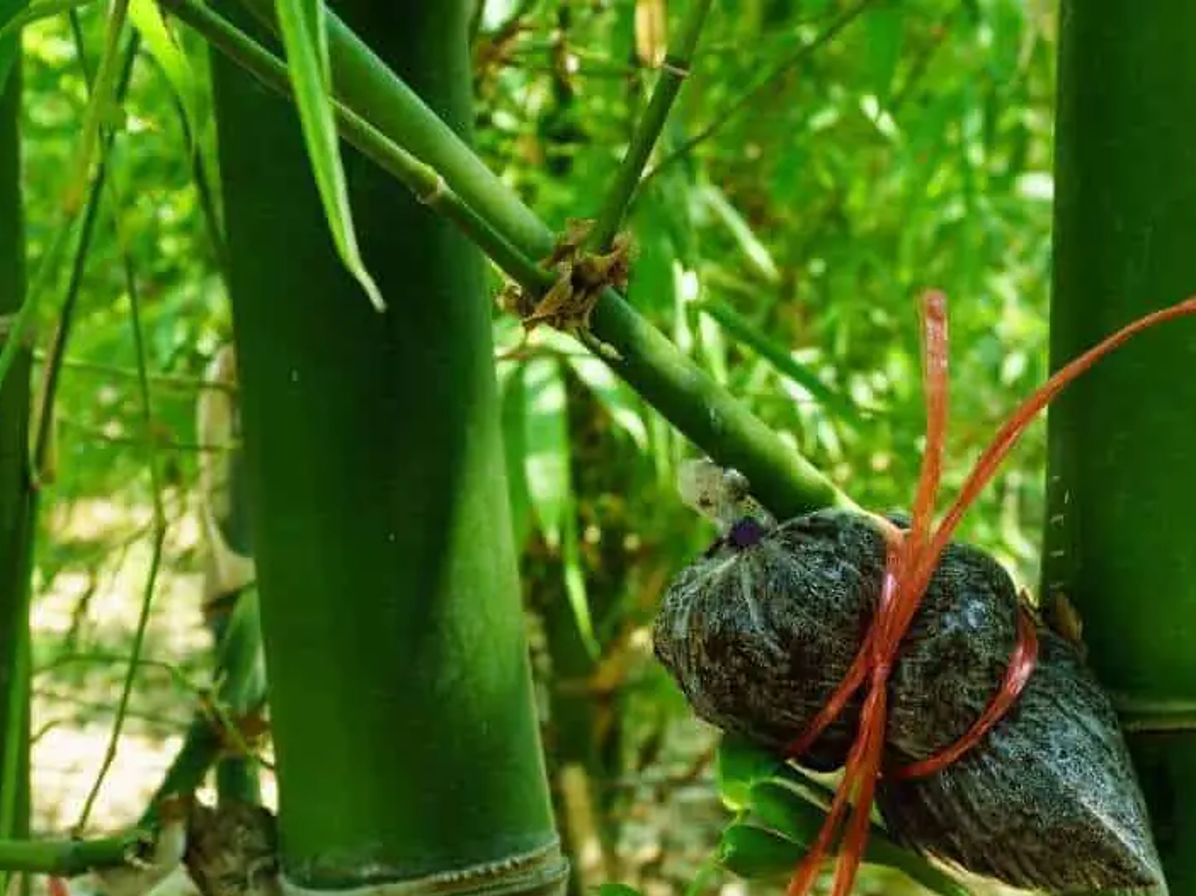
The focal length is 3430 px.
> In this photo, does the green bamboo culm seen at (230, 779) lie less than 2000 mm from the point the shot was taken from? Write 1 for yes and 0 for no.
1
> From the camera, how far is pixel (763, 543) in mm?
roughly 827 mm
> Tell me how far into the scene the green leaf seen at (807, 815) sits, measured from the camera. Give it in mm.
roughly 831 mm
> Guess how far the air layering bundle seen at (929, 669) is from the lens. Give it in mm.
roughly 816 mm
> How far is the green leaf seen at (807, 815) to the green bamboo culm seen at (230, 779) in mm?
roughly 371 mm
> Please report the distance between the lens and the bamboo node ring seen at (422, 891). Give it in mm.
roughly 894 mm
